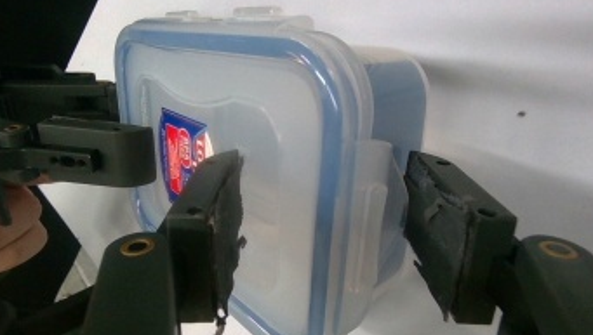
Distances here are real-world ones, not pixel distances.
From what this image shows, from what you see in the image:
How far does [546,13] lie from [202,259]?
13.8 centimetres

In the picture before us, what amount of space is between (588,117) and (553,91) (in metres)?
0.013

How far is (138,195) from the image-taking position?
0.164m

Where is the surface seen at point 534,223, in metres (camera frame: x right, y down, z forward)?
(0.072, 0.017, 0.116)

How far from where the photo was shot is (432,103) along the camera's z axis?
147 mm

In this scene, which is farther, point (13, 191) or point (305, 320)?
point (13, 191)

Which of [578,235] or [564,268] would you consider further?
[578,235]

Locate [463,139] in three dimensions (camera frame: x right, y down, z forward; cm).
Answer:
(5.9, -1.0, 13.6)

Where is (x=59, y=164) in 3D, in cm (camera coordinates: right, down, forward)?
(-8.5, -0.1, 13.2)

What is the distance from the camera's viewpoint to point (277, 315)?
0.093 metres

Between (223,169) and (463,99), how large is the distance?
0.097 metres

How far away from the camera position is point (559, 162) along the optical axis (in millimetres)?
117

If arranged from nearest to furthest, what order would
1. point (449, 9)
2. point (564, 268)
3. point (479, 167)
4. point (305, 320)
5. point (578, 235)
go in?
point (564, 268) → point (305, 320) → point (578, 235) → point (479, 167) → point (449, 9)

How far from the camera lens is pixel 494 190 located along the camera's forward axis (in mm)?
125

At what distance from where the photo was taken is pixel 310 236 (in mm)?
81

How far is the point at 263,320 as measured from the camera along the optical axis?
0.322 ft

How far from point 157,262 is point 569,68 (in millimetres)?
133

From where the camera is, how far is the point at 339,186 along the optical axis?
75mm

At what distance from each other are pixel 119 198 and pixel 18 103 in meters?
0.116

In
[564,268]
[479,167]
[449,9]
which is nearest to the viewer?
[564,268]

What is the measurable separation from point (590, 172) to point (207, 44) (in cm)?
11.4

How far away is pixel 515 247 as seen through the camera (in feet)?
0.236

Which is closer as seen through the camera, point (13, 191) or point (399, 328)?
point (399, 328)
